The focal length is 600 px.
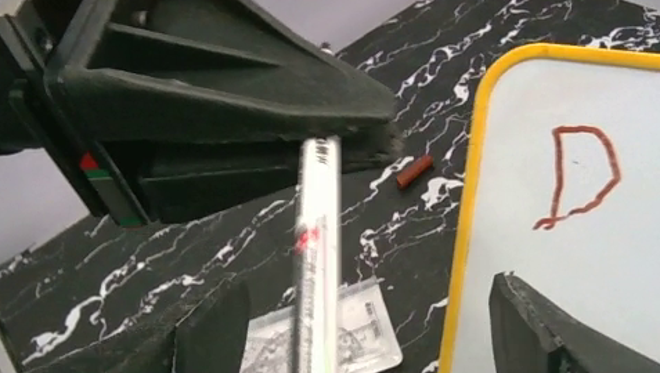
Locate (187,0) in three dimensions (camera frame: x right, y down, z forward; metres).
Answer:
(-0.044, -0.058, 0.197)

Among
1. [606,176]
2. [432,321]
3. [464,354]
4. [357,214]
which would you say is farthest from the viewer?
[357,214]

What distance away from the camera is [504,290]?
0.415 ft

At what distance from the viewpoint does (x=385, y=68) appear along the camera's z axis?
68.1 centimetres

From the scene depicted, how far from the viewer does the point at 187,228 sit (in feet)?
1.899

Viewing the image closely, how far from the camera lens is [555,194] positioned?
233 millimetres

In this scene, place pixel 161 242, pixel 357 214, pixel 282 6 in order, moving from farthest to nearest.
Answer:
pixel 282 6, pixel 161 242, pixel 357 214

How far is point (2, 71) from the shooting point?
18.7 centimetres

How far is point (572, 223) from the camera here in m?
0.231

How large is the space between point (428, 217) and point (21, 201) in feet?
1.378

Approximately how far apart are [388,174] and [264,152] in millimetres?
393

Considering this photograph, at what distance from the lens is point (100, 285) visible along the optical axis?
1.831 ft

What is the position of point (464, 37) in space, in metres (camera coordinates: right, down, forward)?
(0.155, -0.170, 0.683)

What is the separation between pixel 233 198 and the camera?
7.21 inches

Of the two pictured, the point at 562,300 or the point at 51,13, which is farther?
the point at 562,300

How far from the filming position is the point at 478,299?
25.8 centimetres

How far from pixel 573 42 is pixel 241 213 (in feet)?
1.294

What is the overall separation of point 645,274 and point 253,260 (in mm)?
363

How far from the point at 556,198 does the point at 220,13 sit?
0.471ft

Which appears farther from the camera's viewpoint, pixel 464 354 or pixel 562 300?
pixel 464 354

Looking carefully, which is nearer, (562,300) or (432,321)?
(562,300)

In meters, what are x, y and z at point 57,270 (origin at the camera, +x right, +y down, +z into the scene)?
(-0.254, 0.080, 0.590)

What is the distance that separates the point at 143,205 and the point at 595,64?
16.7 centimetres
